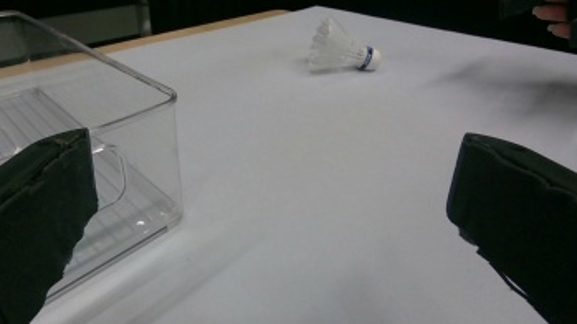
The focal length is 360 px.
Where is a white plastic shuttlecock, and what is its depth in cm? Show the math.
Location: (339, 52)
Opposite edges: (311, 44), (367, 44)
Span in the image = 367 - 311 = 56 px
Physical span: about 6.6 cm
Depth = focal length * physical span / span in the image = 360 * 6.6 / 56 = 42.4 cm
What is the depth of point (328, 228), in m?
0.20
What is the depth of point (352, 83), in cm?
38.9
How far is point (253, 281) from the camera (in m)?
0.17
